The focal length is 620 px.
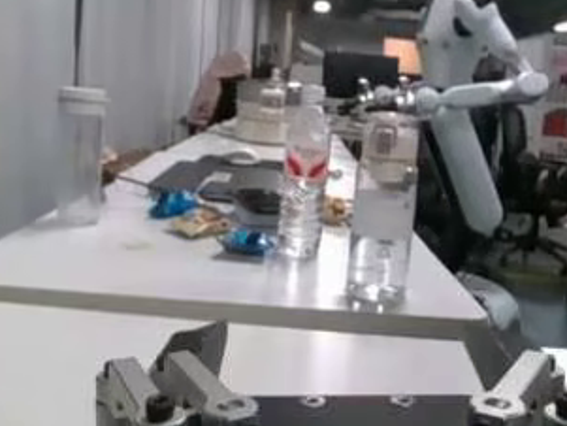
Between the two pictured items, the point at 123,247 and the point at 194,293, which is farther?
the point at 123,247

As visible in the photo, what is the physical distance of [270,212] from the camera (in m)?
1.011

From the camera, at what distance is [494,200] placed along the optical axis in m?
2.218

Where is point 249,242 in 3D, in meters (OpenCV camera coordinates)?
(-0.045, 0.039, 0.851)

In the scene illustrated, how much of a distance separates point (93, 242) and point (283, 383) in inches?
17.38

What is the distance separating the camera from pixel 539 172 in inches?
136.34

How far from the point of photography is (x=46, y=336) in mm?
559

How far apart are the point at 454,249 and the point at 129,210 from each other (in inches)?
65.30

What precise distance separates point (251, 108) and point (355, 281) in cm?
174.9

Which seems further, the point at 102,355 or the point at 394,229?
the point at 394,229

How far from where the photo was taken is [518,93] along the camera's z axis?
195.5 cm

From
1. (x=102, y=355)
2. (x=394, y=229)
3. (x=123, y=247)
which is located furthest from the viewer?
(x=123, y=247)

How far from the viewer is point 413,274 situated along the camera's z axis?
31.20 inches

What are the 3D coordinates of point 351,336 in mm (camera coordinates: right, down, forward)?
(66, 118, 598)

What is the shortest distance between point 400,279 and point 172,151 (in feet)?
4.214

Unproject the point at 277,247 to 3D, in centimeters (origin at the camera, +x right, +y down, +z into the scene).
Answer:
(-0.7, 4.8, 86.5)

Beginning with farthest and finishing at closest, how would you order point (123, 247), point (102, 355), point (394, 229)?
1. point (123, 247)
2. point (394, 229)
3. point (102, 355)

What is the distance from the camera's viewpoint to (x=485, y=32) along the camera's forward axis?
6.547 feet

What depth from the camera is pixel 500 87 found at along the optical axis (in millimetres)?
1959

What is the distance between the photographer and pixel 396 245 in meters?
0.676

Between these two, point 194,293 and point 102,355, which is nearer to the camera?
point 102,355

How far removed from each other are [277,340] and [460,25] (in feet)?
5.699

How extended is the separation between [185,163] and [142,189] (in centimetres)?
39.2
